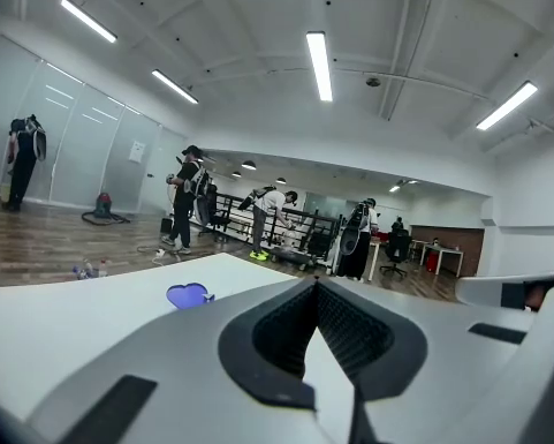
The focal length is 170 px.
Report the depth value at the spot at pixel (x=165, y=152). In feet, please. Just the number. 13.3
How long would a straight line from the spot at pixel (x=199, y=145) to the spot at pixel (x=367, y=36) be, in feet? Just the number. 15.2
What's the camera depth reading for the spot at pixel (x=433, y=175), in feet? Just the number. 7.8
